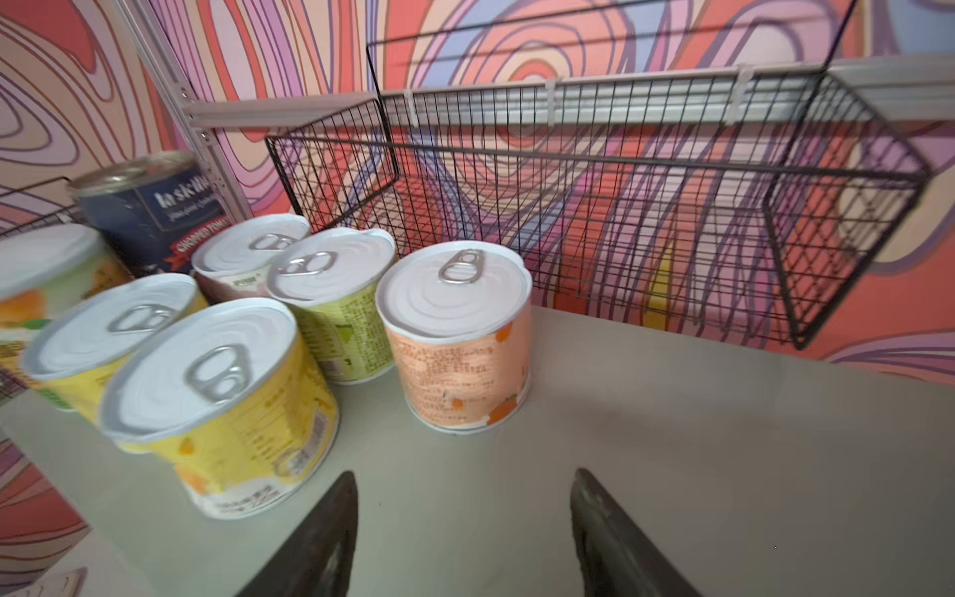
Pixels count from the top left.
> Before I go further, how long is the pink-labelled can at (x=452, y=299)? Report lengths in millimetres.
94 millimetres
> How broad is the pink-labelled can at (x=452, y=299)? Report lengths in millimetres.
64 millimetres
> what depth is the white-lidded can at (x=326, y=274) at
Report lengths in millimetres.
188 millimetres
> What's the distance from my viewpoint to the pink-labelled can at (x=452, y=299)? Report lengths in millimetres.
156 millimetres
